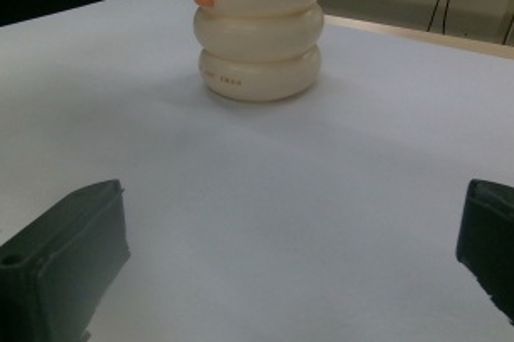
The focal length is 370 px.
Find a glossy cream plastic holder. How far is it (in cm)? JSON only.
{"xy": [258, 22], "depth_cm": 25.1}
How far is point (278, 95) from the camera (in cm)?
28.2
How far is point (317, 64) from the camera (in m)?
0.296
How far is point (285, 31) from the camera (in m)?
0.255
